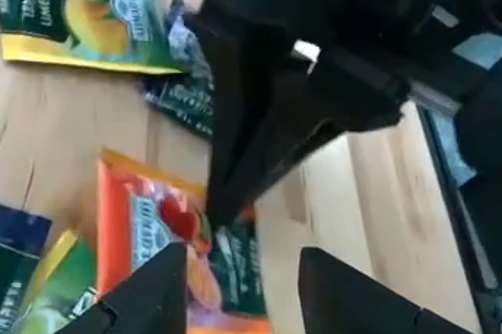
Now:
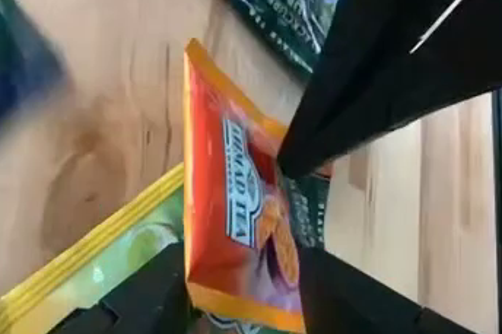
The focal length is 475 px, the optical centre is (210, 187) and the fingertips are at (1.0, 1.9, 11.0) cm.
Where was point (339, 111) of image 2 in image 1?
[234, 166]
